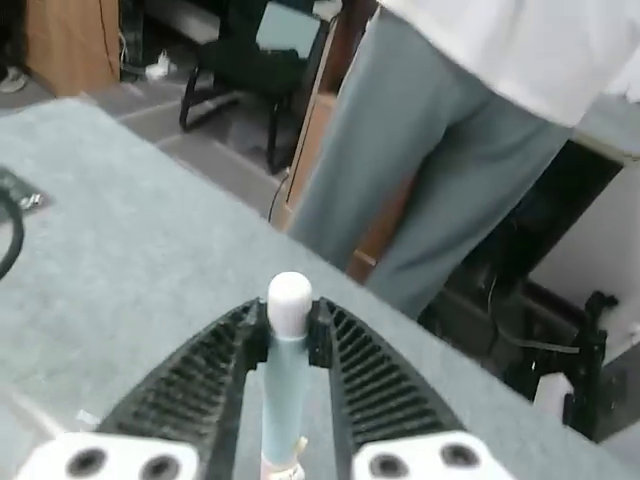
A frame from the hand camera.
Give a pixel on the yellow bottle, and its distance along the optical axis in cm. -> not in the image
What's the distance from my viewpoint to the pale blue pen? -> about 13 cm
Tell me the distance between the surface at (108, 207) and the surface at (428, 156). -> about 52 cm
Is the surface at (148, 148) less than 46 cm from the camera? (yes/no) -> no
